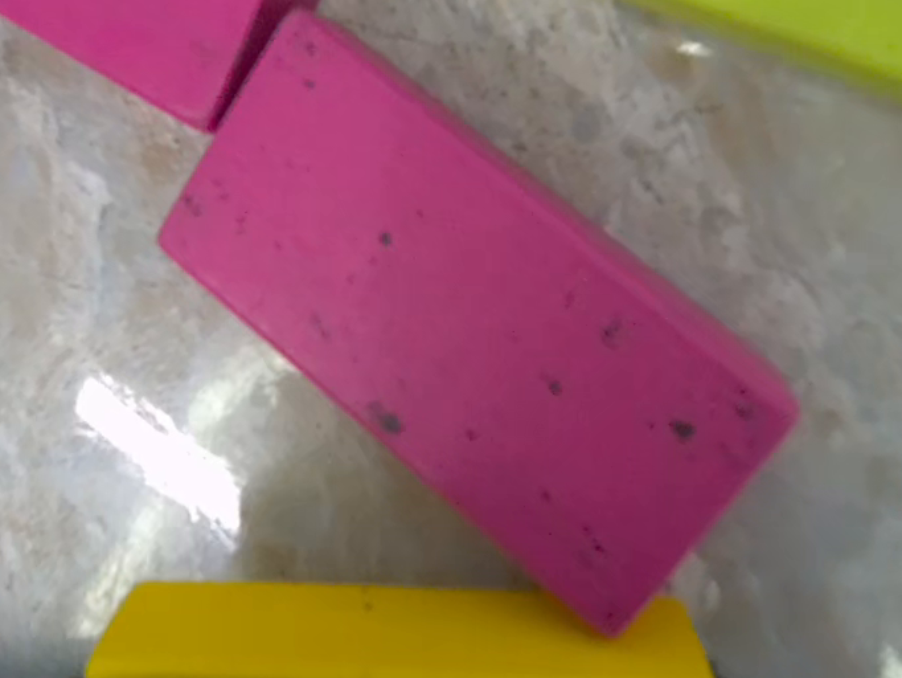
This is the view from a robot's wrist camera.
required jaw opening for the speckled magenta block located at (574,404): 2.9 centimeters
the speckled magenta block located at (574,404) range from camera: 8.7 centimeters
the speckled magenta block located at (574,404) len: 6.1 centimeters
